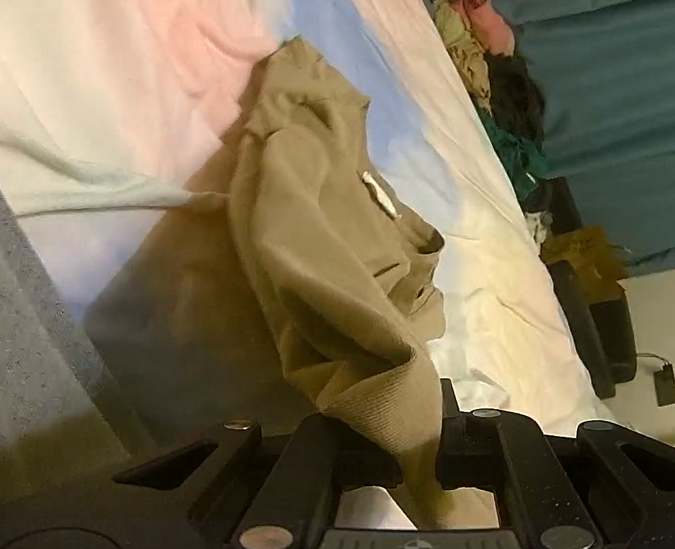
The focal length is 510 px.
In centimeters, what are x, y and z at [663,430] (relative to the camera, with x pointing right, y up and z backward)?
(117.4, -58.9, -154.3)

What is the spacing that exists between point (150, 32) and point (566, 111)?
179.1 centimetres

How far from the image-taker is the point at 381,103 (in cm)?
51.4

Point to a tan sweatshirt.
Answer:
(317,227)

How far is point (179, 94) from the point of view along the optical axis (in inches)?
11.32

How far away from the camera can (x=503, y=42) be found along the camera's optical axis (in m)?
1.462

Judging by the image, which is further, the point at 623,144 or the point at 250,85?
the point at 623,144

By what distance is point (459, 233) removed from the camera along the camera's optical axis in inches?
25.69

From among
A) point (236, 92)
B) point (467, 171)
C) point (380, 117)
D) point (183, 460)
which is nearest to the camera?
point (183, 460)

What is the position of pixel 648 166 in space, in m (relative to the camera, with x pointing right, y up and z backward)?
(1.235, 0.439, -1.752)

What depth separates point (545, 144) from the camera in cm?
182.9

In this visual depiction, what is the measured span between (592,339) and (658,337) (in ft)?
2.006

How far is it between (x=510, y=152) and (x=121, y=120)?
1.416 meters

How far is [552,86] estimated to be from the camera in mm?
1655

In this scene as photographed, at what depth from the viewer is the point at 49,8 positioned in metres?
0.206

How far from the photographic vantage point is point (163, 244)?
24.7 centimetres

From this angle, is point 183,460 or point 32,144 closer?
point 183,460

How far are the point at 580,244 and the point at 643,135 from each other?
1.677 ft
